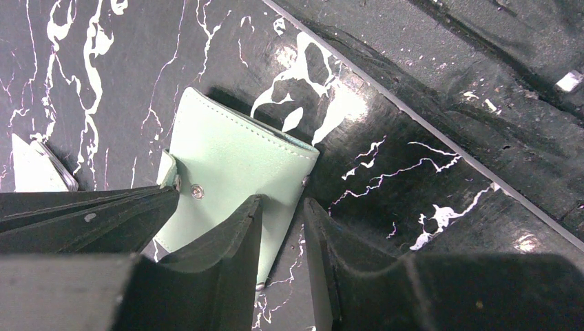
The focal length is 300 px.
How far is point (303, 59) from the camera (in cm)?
13.3
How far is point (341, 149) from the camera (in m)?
0.14
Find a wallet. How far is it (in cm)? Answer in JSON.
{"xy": [234, 165], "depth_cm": 15.0}
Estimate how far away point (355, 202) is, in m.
0.14
